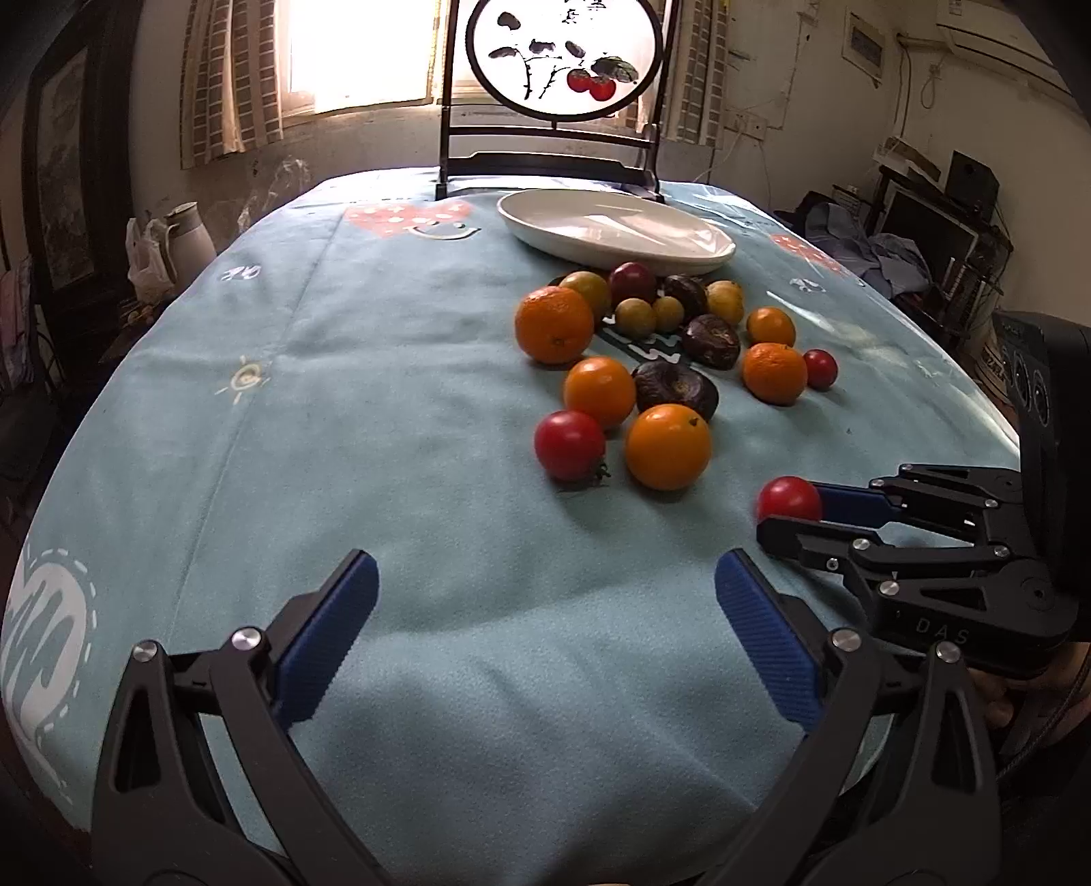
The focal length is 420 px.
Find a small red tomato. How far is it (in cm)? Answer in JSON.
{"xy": [570, 441], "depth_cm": 17.0}
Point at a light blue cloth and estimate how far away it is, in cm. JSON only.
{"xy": [547, 703], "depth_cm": 10.8}
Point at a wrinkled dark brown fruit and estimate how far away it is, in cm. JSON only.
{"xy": [661, 382], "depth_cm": 20.8}
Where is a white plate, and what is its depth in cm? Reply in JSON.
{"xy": [596, 229], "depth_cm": 43.7}
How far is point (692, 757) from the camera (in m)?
0.092
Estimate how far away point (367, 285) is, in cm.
29.7
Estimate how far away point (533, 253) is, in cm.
37.1
